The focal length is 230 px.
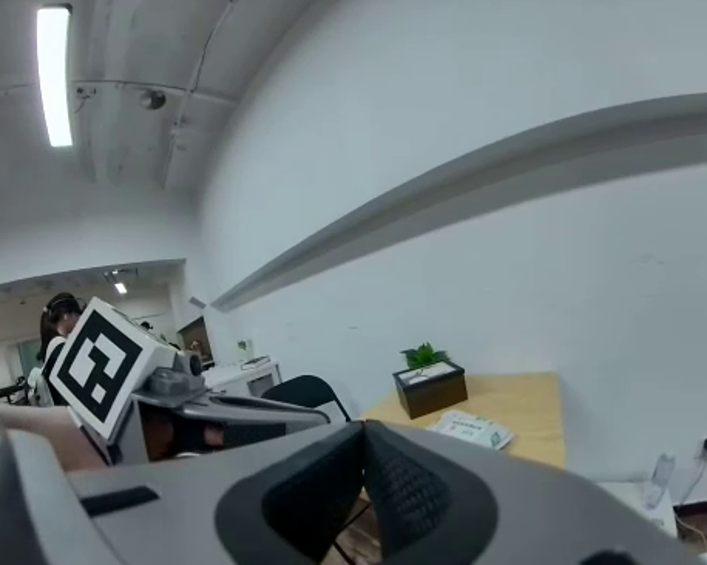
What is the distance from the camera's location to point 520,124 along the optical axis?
52.4 cm

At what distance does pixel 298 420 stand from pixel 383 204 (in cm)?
94.7

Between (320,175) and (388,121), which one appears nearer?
(388,121)

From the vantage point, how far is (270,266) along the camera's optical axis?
1.614 m

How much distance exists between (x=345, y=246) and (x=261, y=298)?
3.648 ft

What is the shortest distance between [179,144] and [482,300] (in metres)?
3.128

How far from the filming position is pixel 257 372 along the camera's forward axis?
1.796m

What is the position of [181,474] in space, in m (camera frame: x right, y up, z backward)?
(-0.048, -0.051, -0.042)

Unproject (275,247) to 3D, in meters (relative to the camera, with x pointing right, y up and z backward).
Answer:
(-0.486, 0.222, -1.427)

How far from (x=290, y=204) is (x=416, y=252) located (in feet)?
2.498

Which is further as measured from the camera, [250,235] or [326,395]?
[250,235]

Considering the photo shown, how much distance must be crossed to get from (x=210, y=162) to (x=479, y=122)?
284.4 centimetres

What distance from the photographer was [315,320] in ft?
4.850

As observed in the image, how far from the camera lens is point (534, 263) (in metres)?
0.662

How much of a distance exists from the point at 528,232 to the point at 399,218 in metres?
0.524

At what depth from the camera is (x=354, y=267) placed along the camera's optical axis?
1212 millimetres

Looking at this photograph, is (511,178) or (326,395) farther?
(326,395)

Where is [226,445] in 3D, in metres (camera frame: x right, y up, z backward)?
(-0.082, -0.101, -0.117)

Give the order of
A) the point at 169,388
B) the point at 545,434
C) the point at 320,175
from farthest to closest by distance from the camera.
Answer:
the point at 320,175, the point at 545,434, the point at 169,388

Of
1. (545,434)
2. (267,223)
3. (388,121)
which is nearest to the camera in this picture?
(545,434)

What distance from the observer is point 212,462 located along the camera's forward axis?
0.052 meters

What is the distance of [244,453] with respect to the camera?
61 mm

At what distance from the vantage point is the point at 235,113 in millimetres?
1864
